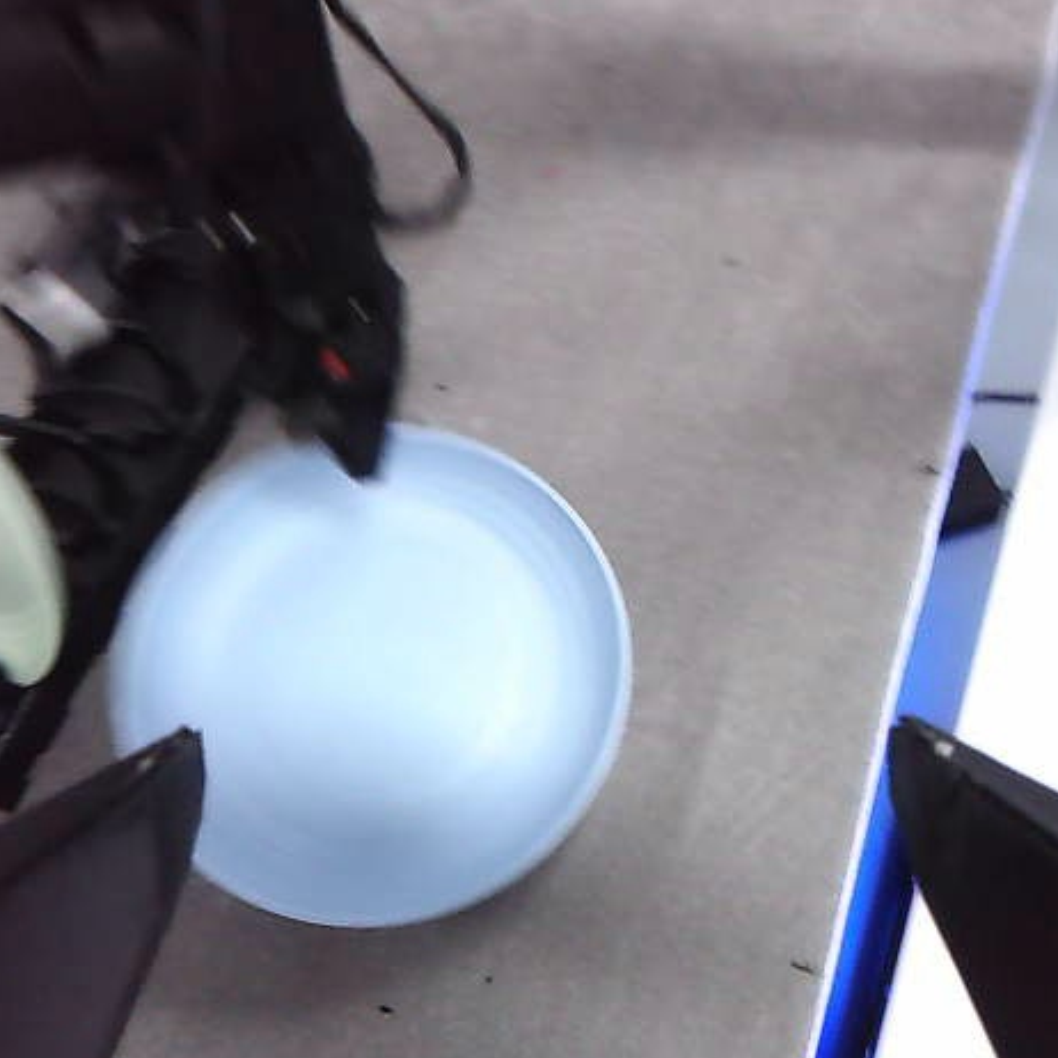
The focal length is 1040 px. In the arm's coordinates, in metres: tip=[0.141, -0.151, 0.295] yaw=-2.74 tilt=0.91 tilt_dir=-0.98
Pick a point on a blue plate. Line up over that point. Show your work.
Blue plate: pixel (397, 653)
Where the gripper would land: (750, 1018)
Gap right in the picture: about -0.125 m
Gap up in the picture: about 0.136 m
Picture right, in the arm's axes = (cos(yaw), sin(yaw)) = (cos(-2.74), sin(-2.74)) = (-0.920, -0.391)
Picture up, in the arm's axes = (-sin(yaw), cos(yaw)) = (0.391, -0.920)
Move = gap right * picture right + gap up * picture up = -0.125 * (-0.920, -0.391) + 0.136 * (0.391, -0.920) = (0.168, -0.076) m
Target = tip + move = (0.141, -0.151) + (0.168, -0.076) = (0.309, -0.227) m
Length of the move = sqrt(0.168^2 + (-0.076)^2) = 0.184 m
Lined up already (within 0.02 m)? 0.184 >= 0.02, so no
